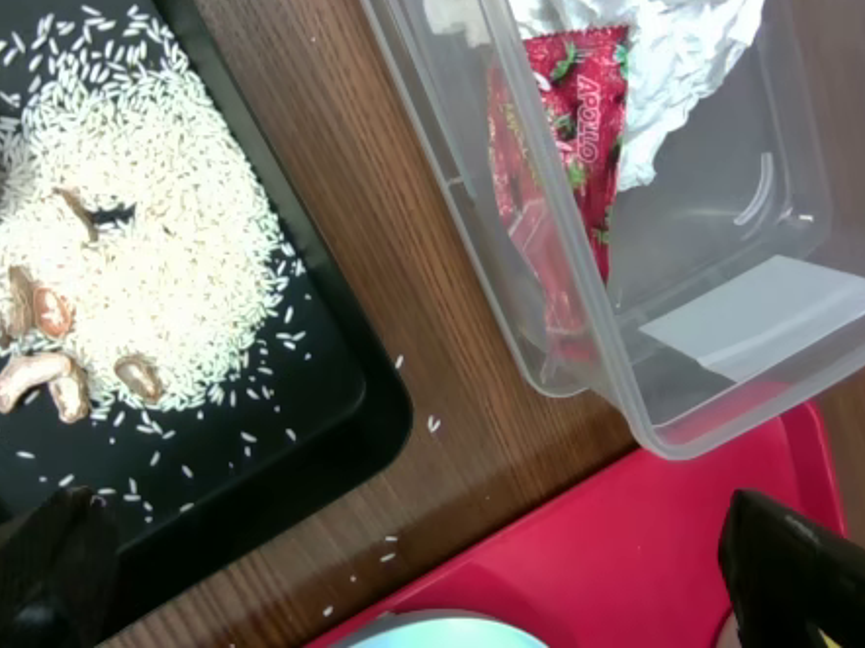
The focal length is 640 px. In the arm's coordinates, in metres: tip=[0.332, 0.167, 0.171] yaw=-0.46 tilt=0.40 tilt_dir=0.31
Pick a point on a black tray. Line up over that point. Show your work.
Black tray: pixel (257, 490)
Going straight down, the gripper lands at: (290, 301)
Gap right in the image ≈ -0.017 m
Gap up in the image ≈ -0.083 m
Image right, in the arm's axes = (cos(yaw), sin(yaw)) = (cos(-0.46), sin(-0.46)) = (0.896, -0.444)
Image up, in the arm's axes = (-sin(yaw), cos(yaw)) = (0.444, 0.896)
Move = gap right * image right + gap up * image up = -0.017 * (0.896, -0.444) + (-0.083) * (0.444, 0.896) = (-0.052, -0.067) m
New position = tip + move = (0.332, 0.167) + (-0.052, -0.067) = (0.280, 0.100) m
Length of the move = sqrt((-0.052)^2 + (-0.067)^2) = 0.085 m
Lined up to begin with (within 0.02 m)? 0.085 >= 0.02, so no
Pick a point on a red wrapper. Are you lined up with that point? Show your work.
Red wrapper: pixel (576, 57)
Going straight down, the gripper lands at: (290, 301)
Gap right in the image ≈ 0.110 m
Gap up in the image ≈ 0.099 m
Image right, in the arm's axes = (cos(yaw), sin(yaw)) = (cos(-0.46), sin(-0.46)) = (0.896, -0.444)
Image up, in the arm's axes = (-sin(yaw), cos(yaw)) = (0.444, 0.896)
Move = gap right * image right + gap up * image up = 0.110 * (0.896, -0.444) + 0.099 * (0.444, 0.896) = (0.143, 0.040) m
New position = tip + move = (0.332, 0.167) + (0.143, 0.040) = (0.475, 0.207) m
Length of the move = sqrt(0.143^2 + 0.040^2) = 0.148 m
Lined up (within 0.02 m)? 0.148 >= 0.02, so no
